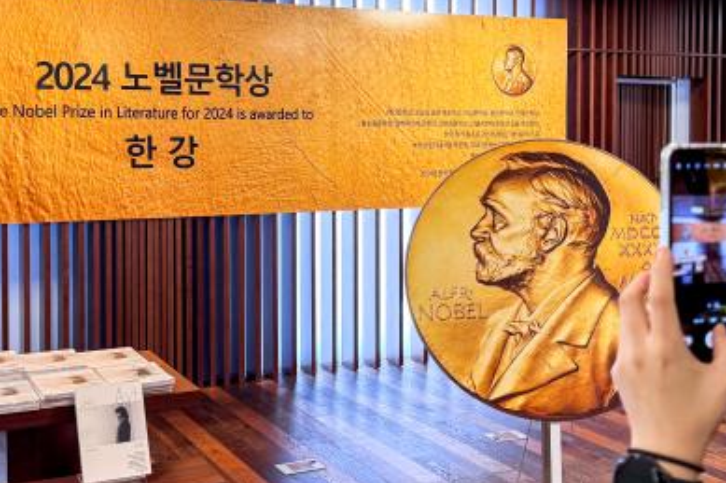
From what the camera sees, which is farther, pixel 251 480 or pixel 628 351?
pixel 251 480

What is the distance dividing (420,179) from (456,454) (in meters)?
2.35

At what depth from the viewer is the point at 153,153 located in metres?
6.19

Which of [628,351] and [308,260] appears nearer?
[628,351]

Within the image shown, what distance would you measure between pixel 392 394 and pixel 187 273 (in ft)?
5.17

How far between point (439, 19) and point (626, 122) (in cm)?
224

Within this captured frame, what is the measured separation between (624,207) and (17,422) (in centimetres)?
223

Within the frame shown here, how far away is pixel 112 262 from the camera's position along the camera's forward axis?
649 centimetres

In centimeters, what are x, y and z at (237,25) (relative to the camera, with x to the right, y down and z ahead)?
(-79, -137, 638)

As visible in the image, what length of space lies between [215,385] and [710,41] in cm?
504

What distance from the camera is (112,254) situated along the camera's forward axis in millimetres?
6482

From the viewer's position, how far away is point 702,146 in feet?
3.49

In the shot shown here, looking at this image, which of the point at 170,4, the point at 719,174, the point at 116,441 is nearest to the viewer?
the point at 719,174

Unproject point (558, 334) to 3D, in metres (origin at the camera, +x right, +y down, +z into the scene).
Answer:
(0.70, 0.33, 3.68)

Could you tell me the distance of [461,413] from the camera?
20.2 ft

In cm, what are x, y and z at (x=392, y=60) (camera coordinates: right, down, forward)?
(20, -123, 689)

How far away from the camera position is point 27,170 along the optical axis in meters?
5.83

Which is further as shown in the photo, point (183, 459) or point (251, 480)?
point (251, 480)

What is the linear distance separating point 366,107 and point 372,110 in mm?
46

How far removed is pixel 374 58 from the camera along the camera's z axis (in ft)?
22.4

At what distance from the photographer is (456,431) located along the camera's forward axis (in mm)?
5719

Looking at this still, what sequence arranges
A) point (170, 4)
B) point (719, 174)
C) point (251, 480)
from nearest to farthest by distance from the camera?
point (719, 174) → point (251, 480) → point (170, 4)

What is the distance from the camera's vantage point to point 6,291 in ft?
20.3
